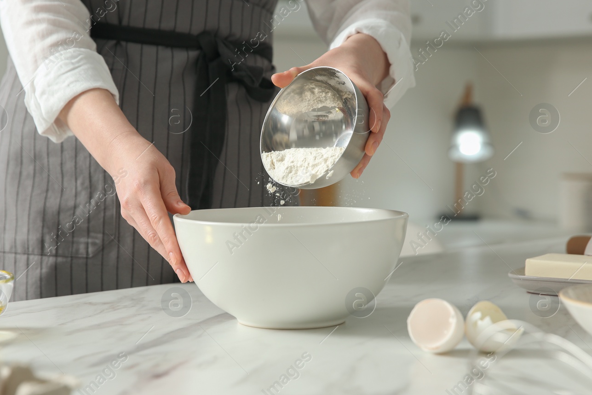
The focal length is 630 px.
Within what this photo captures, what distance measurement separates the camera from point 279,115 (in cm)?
76

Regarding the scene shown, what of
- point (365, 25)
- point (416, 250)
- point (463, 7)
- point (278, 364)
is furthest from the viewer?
point (463, 7)

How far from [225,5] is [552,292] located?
24.2 inches

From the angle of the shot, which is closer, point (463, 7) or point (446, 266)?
point (446, 266)

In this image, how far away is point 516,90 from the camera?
3.11 m

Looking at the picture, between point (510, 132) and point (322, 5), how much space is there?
2262 mm

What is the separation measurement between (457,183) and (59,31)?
2610 mm

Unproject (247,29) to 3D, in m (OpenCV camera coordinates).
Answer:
(-0.08, -0.26, 1.00)

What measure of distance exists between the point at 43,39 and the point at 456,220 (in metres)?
2.51

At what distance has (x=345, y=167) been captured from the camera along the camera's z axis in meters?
0.68

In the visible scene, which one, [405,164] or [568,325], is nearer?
[568,325]

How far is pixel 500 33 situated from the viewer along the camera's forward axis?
2924 millimetres

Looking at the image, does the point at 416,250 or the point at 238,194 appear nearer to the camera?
the point at 238,194

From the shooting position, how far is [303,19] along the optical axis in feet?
7.80

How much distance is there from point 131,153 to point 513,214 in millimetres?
2712

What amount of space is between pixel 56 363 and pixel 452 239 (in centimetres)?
239

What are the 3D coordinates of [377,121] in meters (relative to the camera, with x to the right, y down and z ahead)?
(0.09, -0.08, 0.69)

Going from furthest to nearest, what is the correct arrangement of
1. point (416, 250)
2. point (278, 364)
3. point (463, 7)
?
point (463, 7), point (416, 250), point (278, 364)

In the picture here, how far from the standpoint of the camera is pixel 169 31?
933 mm

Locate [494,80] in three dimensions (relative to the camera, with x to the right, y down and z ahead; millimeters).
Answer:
(966, -568, 3157)

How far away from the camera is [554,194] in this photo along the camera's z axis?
9.84ft

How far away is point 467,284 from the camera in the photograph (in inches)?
30.3

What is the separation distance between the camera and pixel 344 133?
2.36ft
